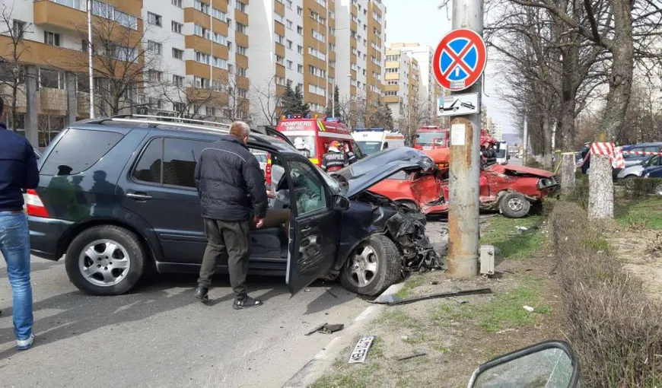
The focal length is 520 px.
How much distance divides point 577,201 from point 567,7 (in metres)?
7.08

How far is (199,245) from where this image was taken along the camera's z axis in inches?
217

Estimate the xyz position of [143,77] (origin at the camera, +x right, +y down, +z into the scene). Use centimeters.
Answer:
(-1168, -722, 3219)

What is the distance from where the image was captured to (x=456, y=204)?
592cm

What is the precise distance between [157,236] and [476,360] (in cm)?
349

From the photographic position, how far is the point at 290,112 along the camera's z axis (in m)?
48.0

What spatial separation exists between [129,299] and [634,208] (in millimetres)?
11824

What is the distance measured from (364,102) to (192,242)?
57.3m

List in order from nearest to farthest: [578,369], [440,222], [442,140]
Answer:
[578,369] < [440,222] < [442,140]

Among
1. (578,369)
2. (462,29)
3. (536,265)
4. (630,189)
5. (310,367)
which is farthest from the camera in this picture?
(630,189)

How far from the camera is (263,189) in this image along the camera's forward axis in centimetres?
500

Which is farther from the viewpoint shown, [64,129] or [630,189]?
[630,189]

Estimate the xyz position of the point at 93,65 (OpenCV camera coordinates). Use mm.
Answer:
(-12369, -6669, 26891)

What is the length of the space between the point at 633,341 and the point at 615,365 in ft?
0.49

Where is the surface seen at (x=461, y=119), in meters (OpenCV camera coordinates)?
(1.48, -0.85, 5.86)

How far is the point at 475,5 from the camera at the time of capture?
574 centimetres

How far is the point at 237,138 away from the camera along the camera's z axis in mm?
5117

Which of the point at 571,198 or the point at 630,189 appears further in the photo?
the point at 630,189

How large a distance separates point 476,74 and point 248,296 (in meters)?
3.44

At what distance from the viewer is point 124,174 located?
18.0ft

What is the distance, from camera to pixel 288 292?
19.5 feet

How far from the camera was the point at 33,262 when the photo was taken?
23.5 ft

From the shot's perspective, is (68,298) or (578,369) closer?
(578,369)
